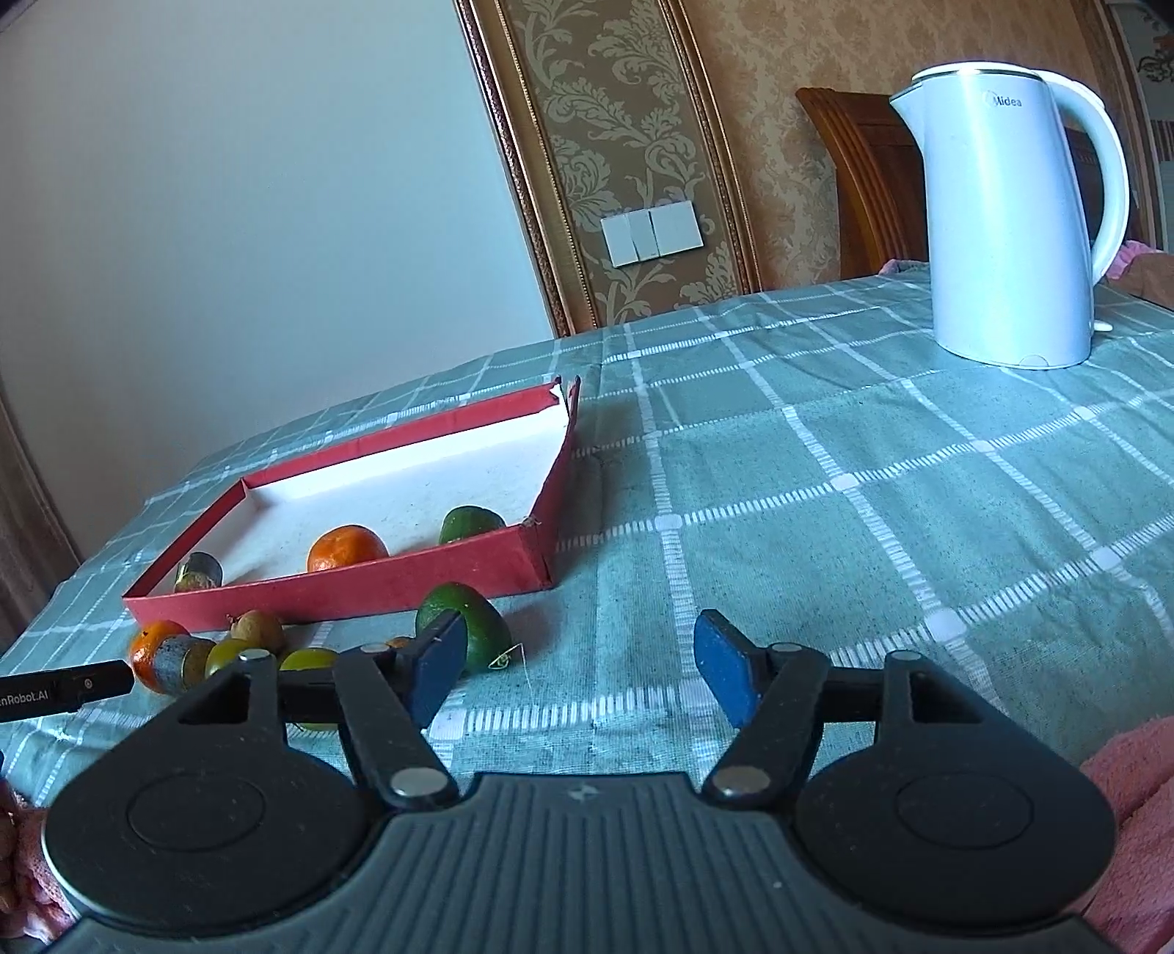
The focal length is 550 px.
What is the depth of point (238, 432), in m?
0.93
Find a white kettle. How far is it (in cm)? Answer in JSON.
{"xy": [1012, 269], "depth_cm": 27.7}
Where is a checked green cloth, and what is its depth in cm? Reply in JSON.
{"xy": [784, 461], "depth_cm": 28.6}
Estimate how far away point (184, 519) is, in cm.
51.2
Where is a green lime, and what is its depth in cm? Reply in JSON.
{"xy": [467, 521], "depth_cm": 25.1}
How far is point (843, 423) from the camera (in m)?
0.30
